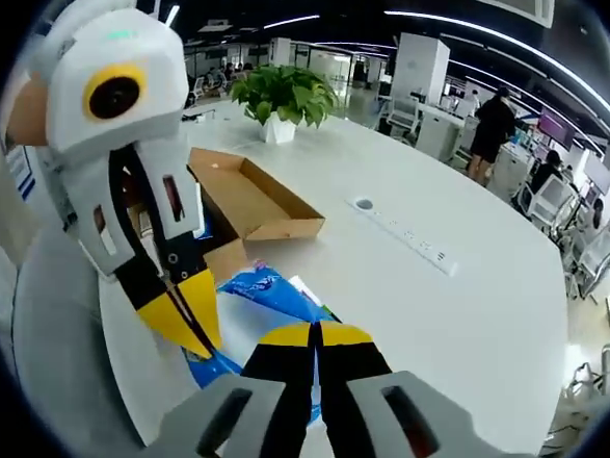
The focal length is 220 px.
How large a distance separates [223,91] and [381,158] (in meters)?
5.476

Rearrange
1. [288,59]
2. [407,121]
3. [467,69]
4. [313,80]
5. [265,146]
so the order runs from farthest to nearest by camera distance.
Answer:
[288,59], [467,69], [407,121], [265,146], [313,80]

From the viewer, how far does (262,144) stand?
0.754 metres

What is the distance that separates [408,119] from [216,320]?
10.995 ft

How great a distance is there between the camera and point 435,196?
56.4 cm

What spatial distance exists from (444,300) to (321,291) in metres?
0.216

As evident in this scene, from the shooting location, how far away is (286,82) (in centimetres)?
57.4

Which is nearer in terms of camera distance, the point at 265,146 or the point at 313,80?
the point at 313,80

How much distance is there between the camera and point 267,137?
2.438 feet

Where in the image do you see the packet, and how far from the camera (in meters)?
[265, 287], 0.142 meters

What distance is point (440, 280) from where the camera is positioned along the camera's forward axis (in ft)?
1.117

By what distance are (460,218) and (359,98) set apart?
539.8 cm

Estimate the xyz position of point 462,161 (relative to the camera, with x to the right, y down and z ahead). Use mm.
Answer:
(2107, -897, 2276)

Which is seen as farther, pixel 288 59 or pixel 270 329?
pixel 288 59

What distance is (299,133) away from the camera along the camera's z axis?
865 mm

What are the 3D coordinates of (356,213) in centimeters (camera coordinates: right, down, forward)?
(11.4, -3.3, 47.2)

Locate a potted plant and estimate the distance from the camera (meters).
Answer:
(284, 92), 0.590 meters

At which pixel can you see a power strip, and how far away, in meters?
(408, 235), 0.427 meters

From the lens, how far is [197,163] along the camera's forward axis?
449mm

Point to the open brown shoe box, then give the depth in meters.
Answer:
(250, 195), 0.445 meters

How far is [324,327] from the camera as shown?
101 mm

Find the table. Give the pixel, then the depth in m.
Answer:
[471, 302], 0.300 m
